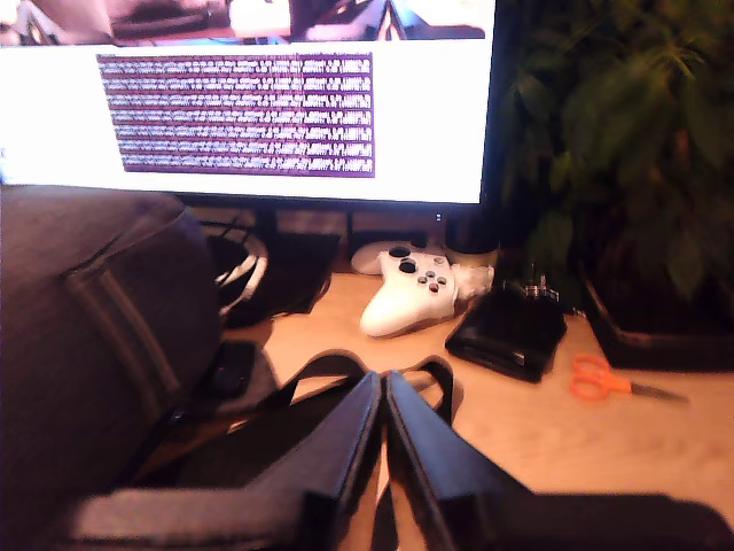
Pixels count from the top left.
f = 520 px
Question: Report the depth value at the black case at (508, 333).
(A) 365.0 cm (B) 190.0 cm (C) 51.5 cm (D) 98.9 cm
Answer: C

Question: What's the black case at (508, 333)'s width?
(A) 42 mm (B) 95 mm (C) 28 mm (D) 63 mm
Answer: B

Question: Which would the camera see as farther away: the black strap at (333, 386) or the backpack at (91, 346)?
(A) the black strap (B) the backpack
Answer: A

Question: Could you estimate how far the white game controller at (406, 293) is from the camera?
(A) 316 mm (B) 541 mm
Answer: B

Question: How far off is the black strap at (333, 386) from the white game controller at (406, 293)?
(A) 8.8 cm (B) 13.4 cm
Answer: B

